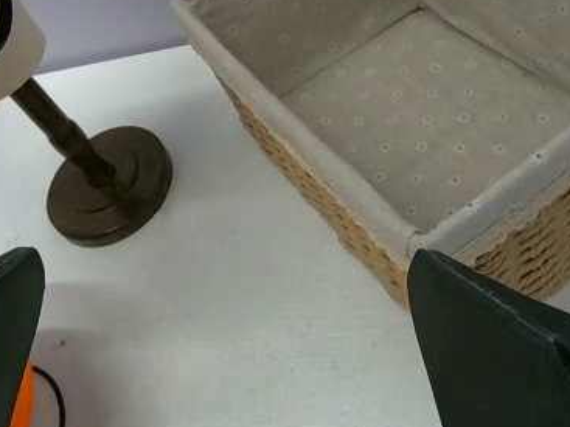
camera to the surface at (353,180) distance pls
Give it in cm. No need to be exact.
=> About 38 cm.
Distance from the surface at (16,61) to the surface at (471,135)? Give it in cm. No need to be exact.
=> About 39 cm.
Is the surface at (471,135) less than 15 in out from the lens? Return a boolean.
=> False
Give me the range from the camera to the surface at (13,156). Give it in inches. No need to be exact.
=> About 31 in.
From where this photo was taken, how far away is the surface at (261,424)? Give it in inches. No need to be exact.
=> About 20 in.
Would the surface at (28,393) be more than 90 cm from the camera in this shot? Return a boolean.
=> False
